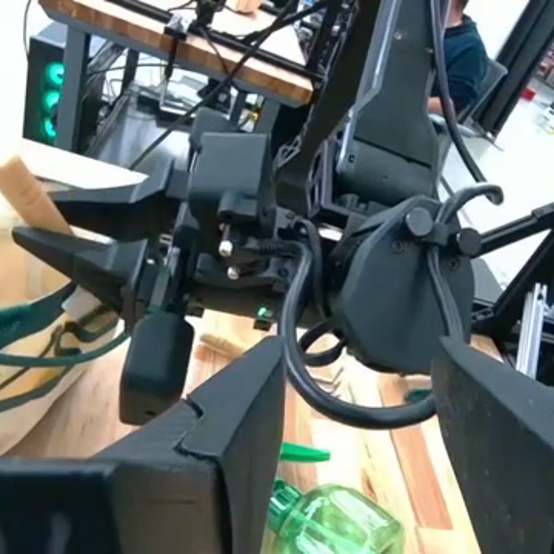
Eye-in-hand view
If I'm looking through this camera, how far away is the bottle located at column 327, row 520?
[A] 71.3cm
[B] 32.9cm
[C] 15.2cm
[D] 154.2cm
[B]
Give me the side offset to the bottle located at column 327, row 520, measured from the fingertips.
0.6cm to the left
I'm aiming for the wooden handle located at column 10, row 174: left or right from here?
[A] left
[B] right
[A]
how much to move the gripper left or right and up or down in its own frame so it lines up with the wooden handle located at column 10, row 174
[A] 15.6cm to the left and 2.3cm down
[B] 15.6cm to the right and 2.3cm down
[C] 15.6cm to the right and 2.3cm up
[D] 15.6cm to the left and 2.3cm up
[D]
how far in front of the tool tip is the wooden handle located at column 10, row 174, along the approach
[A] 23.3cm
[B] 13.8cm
[B]
